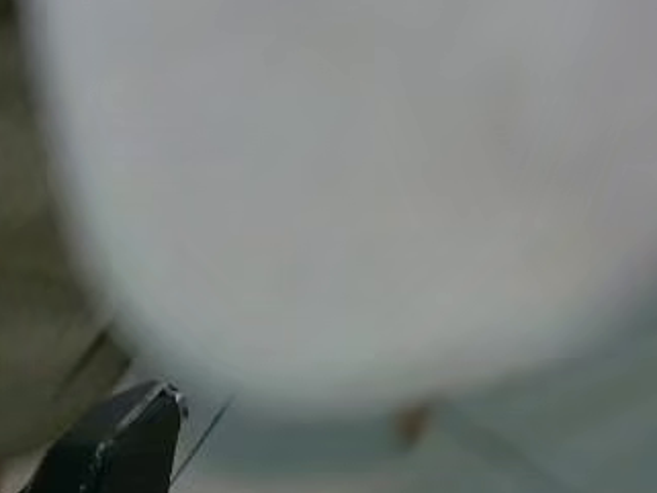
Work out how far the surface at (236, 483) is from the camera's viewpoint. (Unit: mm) It's roughly 850 mm from the lens.
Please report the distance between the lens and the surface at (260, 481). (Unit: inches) It's roughly 33.1 in from the lens.
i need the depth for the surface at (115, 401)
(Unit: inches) It's 4.0 in away.
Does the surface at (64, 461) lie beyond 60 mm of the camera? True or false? True.
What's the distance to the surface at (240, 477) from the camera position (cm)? Depth: 85.1 cm.
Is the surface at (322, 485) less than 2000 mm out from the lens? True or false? True.
